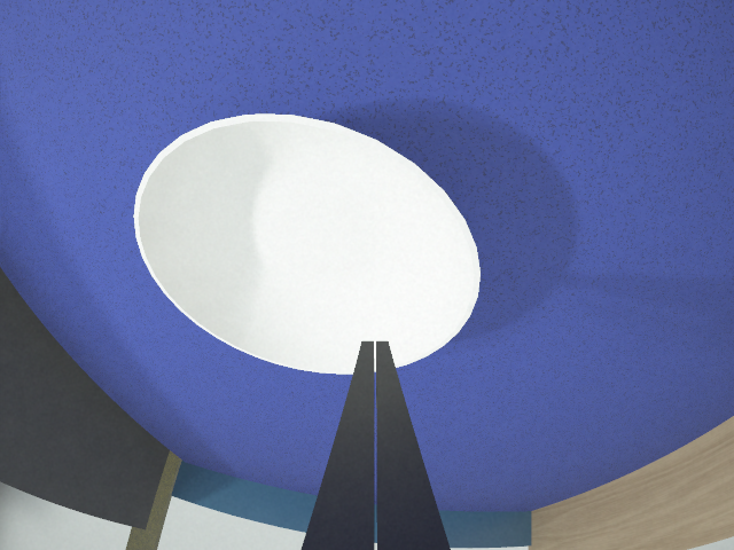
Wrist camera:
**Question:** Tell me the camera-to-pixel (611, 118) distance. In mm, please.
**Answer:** 145 mm.

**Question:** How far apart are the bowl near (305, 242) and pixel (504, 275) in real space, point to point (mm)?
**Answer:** 128 mm.

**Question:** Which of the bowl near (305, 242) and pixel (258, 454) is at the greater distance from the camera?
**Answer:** Pixel (258, 454).

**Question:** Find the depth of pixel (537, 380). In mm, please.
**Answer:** 329 mm.

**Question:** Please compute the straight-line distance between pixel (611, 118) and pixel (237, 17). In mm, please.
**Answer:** 181 mm.

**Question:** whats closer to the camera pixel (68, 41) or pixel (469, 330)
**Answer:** Pixel (68, 41).

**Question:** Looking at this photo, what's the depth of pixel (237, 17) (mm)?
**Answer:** 135 mm.

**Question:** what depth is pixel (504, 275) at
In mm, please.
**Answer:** 233 mm.

